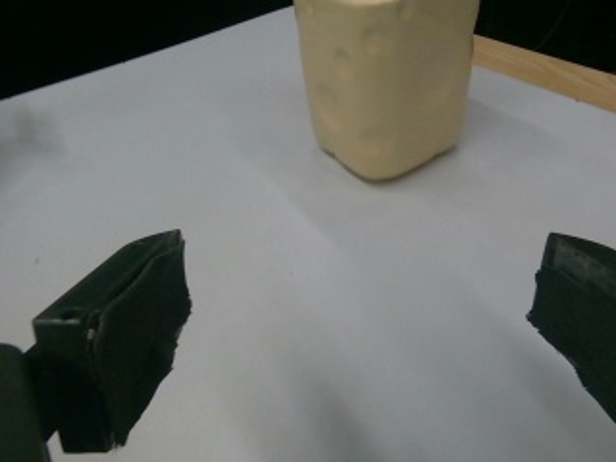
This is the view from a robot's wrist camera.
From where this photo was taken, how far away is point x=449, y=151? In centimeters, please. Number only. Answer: 28.5
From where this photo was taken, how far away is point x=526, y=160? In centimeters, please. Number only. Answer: 26.6
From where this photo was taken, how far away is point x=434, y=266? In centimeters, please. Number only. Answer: 21.6
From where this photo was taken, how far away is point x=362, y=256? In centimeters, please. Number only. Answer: 22.7
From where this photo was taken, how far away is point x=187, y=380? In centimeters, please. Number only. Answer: 19.0
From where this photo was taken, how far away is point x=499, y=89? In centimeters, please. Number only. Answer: 33.5
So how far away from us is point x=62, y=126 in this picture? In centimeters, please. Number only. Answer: 39.1
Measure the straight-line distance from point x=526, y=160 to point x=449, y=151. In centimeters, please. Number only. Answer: 4.9
